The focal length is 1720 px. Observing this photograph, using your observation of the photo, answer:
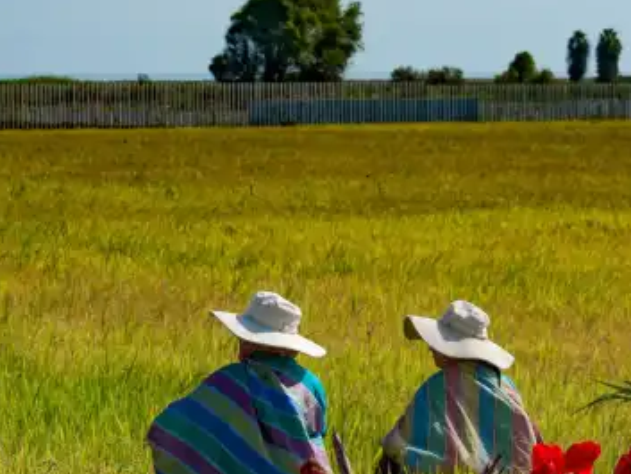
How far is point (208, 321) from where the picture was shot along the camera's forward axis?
41.5 feet

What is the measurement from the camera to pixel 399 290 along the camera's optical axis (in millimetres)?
14739

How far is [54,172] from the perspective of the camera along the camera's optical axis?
36.1 metres

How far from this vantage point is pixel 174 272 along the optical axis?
16416mm

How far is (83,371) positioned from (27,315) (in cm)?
285

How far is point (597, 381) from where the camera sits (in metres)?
9.63

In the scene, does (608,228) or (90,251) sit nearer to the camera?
(90,251)

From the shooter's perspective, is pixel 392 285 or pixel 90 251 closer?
pixel 392 285

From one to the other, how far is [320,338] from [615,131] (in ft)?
172

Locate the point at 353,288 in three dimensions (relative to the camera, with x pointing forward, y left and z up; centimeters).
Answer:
(1466, -32, -44)

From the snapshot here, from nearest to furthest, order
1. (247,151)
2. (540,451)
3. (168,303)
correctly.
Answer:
(540,451) < (168,303) < (247,151)

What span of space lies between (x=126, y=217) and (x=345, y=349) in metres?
13.5

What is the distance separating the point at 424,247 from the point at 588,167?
20546mm

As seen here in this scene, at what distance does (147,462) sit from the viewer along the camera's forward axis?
286 inches

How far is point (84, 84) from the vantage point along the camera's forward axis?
78.9 metres

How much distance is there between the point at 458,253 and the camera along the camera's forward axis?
18.3 metres

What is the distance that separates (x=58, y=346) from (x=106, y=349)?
377 mm

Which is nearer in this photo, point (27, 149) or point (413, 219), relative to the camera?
point (413, 219)

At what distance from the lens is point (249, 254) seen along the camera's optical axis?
18.2 m

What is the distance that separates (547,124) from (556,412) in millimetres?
64799

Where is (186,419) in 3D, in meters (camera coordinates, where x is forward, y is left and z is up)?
(5.81, 0.43, -0.61)

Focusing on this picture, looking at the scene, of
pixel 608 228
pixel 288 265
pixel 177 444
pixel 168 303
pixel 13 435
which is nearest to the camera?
pixel 177 444

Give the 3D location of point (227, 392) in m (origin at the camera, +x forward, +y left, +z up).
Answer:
(5.75, 0.29, -0.52)
